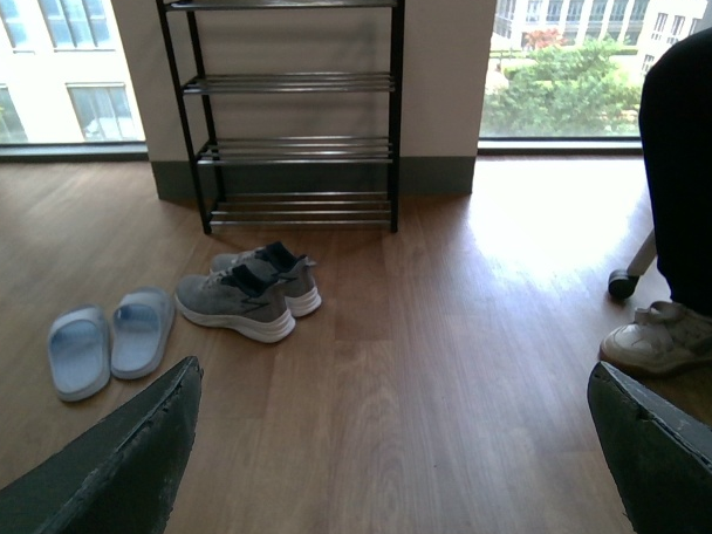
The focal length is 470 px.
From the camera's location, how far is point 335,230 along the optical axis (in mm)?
1241

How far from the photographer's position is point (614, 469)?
90mm

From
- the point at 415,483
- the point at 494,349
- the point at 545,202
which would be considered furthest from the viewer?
the point at 545,202

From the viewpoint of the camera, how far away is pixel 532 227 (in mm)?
1251

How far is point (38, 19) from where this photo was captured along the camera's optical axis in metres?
1.473

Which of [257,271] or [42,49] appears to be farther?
[42,49]

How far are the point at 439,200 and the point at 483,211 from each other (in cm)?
13.7

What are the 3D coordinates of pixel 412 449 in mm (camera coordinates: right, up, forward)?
(83, -267, 680)

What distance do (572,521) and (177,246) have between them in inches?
39.52

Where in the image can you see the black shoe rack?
(293, 113)

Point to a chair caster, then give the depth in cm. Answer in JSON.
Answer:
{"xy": [621, 285], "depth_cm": 97.8}

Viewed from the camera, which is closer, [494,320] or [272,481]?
[272,481]

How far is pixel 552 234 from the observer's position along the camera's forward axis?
1.221 metres

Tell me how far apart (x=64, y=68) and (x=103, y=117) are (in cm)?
18.3

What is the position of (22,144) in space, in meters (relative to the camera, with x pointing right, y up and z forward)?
(-1.198, 0.440, 1.667)

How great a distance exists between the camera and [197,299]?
0.905 metres

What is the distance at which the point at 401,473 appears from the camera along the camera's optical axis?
0.648 meters

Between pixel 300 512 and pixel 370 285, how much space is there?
52.2cm

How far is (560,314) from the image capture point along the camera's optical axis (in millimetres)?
938
